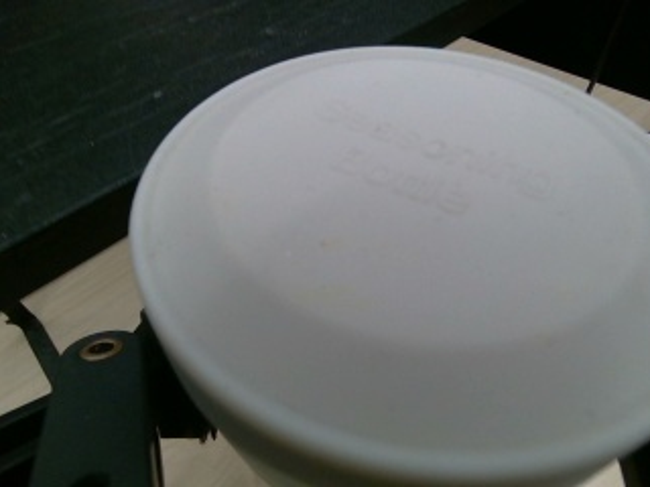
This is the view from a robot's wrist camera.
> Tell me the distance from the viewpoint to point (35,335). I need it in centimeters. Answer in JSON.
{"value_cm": 32.1}
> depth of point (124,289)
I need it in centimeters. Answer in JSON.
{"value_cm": 35.0}
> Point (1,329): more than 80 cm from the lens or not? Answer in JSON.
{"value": false}
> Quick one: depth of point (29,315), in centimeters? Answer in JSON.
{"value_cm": 32.9}
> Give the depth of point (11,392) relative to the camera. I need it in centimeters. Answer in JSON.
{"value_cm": 29.6}
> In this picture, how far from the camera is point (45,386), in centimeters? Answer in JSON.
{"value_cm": 29.9}
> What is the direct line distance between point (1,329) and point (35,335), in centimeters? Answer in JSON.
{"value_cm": 3.3}
